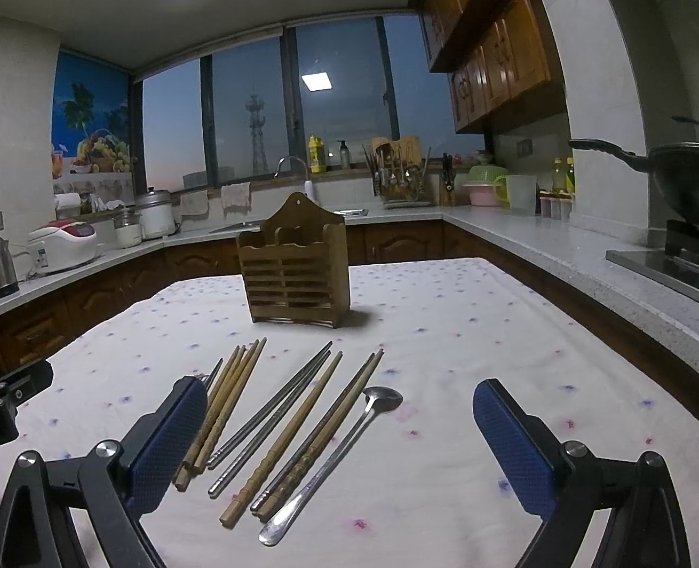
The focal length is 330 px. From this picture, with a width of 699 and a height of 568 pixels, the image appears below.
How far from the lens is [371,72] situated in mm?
1900

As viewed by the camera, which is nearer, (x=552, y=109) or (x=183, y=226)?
(x=552, y=109)

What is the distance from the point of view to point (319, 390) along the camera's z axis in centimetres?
29.7

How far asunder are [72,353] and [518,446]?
58.5 centimetres

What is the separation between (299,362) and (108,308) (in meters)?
1.225

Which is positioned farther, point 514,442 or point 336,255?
point 336,255

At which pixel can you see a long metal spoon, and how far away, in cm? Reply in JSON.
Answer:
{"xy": [331, 459], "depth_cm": 21.0}

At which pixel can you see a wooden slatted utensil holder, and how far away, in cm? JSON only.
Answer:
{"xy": [295, 272], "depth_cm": 44.0}

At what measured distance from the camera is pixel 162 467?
0.218 feet

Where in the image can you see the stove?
(682,271)

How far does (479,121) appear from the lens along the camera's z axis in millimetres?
1502

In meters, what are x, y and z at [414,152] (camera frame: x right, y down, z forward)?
(0.370, -0.738, 1.732)

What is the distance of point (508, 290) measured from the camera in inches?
19.51

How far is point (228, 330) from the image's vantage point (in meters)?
0.458

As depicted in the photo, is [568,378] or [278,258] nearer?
[568,378]

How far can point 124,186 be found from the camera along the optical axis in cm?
198.5

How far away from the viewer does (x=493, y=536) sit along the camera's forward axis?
0.419 feet

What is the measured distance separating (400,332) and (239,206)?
6.095 ft

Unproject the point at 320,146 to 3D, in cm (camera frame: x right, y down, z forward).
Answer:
(-17.1, -85.2, 190.4)

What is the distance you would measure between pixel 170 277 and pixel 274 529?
1724 millimetres
